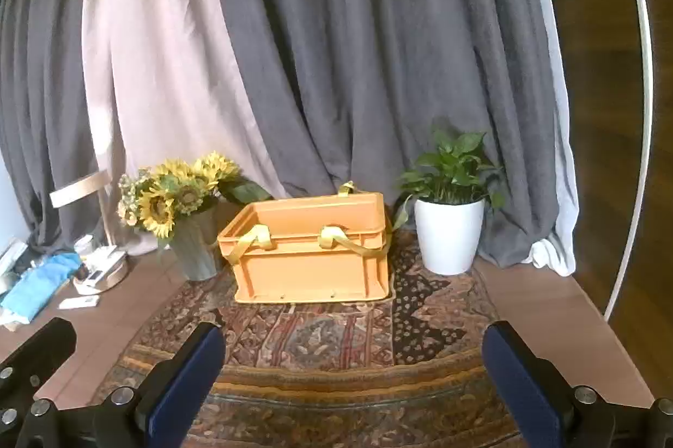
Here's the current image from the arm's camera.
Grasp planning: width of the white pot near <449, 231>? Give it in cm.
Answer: approx. 12.0 centimetres
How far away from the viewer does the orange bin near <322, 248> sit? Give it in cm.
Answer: approx. 54.3 centimetres
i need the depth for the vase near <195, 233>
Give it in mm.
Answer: approx. 648 millimetres
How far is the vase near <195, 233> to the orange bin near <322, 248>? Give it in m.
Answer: approx. 0.299 metres
